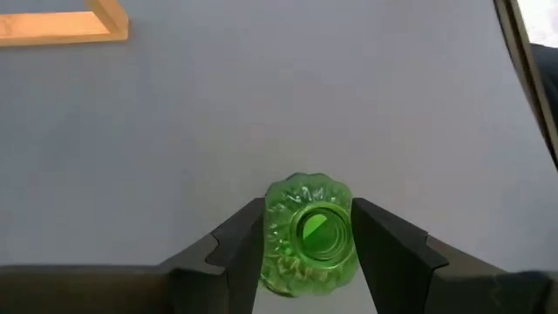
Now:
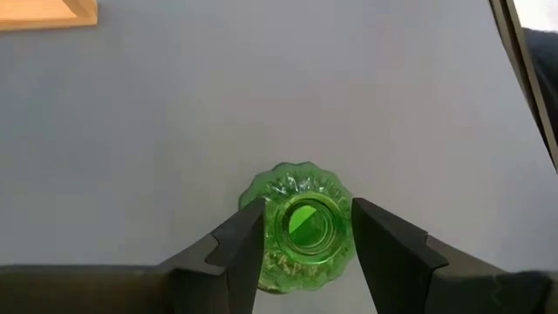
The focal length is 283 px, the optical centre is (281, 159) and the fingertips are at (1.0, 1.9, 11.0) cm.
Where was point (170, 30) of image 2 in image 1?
[193, 45]
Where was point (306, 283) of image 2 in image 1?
[316, 287]
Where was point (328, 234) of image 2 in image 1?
[339, 241]
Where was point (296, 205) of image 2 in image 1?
[310, 213]
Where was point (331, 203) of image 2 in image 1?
[343, 212]
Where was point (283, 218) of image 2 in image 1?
[298, 225]
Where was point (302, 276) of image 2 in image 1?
[312, 280]
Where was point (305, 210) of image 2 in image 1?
[318, 218]
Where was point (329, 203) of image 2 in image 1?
[341, 212]
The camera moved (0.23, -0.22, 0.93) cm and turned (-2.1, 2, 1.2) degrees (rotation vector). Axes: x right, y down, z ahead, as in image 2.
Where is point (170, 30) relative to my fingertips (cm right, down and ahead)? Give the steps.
Same point in image 1: (193, 45)
Lens distortion: small
With the camera's turn undone = (193, 45) rotated by (2.1, -2, -1.2) degrees = (178, 33)
Disparity in x = 178 - 170 = 8 px, too small to triangulate
Estimated depth ≈ 19.8 cm
Right of the camera ≈ -7.9 cm
Down from the camera ≈ -9.1 cm
Offset = (right, down, depth) - fingertips = (-7.9, -9.1, 19.8) - (1.0, 1.9, 11.0) = (-8.9, -11.0, 8.8) cm
Is that point where the fingertips would close? no
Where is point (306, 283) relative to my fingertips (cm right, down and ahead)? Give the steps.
Same point in image 1: (316, 287)
Lens distortion: small
With the camera's turn undone = (316, 287) rotated by (2.1, -2, -1.2) degrees = (308, 274)
Disparity in y = 274 - 283 = -9 px, too small to triangulate
Estimated depth ≈ 10.9 cm
Right of the camera = (x - centre x) · depth / focal length = (306 - 281) · 10.9 / 283 = 1.0 cm
Down from the camera = (y - centre y) · depth / focal length = (283 - 159) · 10.9 / 283 = 4.8 cm
Offset = (right, down, depth) - fingertips = (1.0, 4.8, 10.9) - (1.0, 1.9, 11.0) = (0.0, 2.9, -0.1) cm
Is that point where the fingertips would close? no
